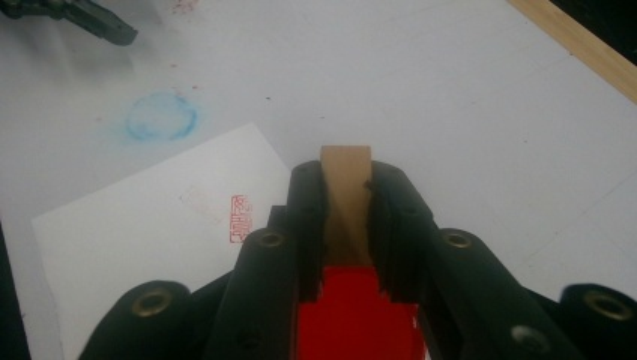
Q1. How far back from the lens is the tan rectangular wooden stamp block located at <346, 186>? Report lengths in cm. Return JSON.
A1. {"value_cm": 9.6}

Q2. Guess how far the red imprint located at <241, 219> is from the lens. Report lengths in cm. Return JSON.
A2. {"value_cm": 20.6}

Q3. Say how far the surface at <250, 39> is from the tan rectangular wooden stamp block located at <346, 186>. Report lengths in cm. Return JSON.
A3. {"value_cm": 23.9}

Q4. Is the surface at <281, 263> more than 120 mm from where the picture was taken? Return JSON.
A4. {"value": false}

